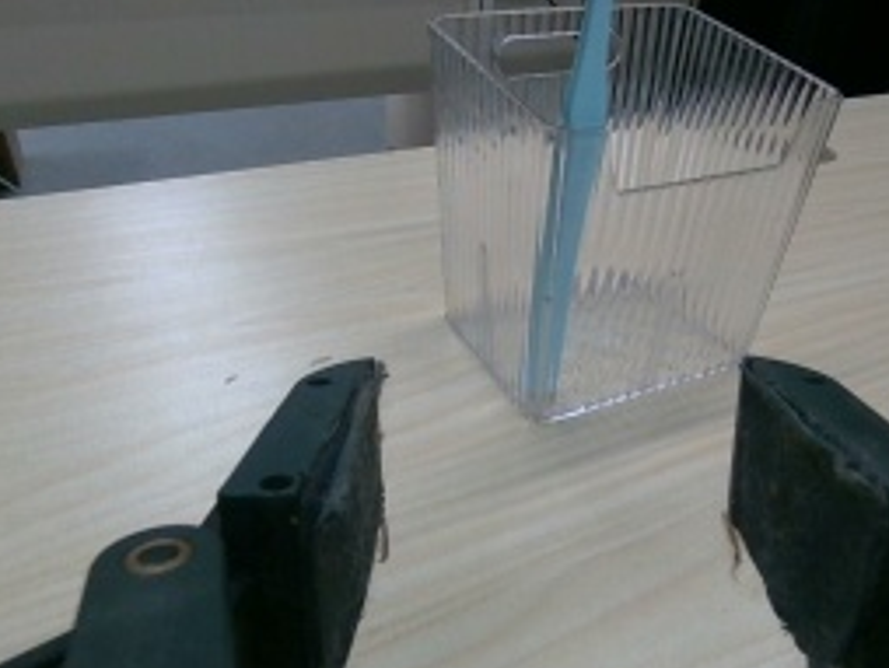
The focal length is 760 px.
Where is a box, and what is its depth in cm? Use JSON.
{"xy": [624, 204], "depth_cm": 21.9}
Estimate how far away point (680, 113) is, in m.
0.301
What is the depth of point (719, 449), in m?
0.257
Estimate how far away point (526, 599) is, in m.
0.204
